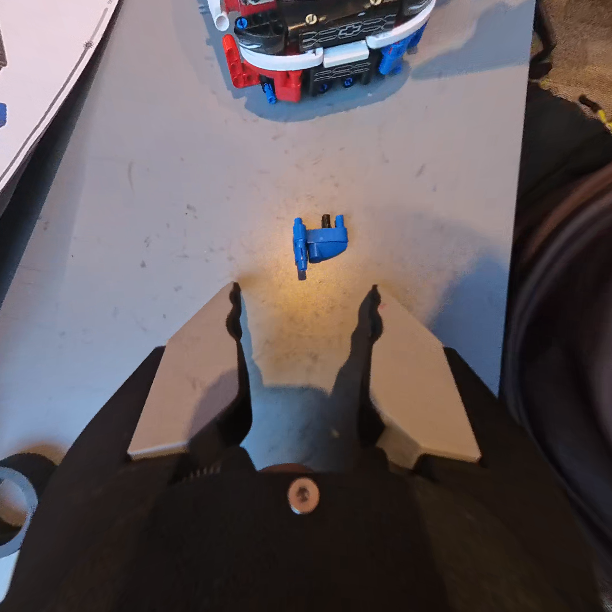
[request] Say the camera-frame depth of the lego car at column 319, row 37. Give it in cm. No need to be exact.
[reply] approx. 13 centimetres
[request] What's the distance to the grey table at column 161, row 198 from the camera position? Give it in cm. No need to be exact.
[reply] approx. 16 centimetres
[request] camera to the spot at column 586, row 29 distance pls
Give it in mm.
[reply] approx. 953 millimetres
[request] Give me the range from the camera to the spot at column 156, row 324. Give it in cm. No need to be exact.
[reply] approx. 15 centimetres
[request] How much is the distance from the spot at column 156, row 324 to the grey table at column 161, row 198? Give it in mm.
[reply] approx. 74 millimetres
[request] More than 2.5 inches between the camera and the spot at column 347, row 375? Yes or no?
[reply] yes
